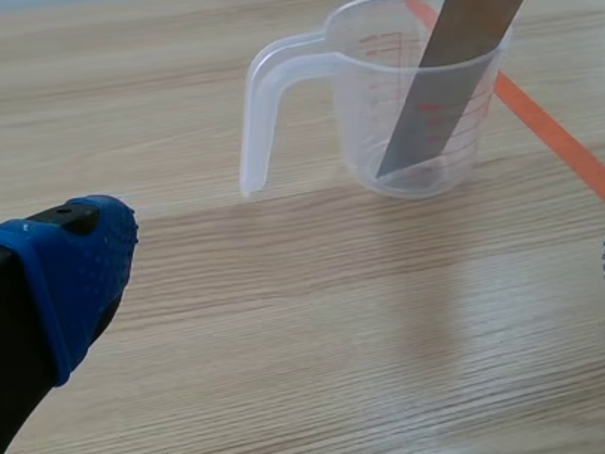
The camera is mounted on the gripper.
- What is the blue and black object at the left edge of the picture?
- A gripper finger
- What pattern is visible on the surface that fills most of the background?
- Wood grain
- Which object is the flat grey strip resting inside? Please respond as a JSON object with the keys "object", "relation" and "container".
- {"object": "flat grey strip", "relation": "in", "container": "clear plastic measuring cup"}
- What depth would a depth sensor at the camera report for the pale wooden table at (207, 357)? In cm, please.
- approx. 25.5cm
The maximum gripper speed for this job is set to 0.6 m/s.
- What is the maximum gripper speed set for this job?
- The maximum gripper speed is set to 0.6 m/s.
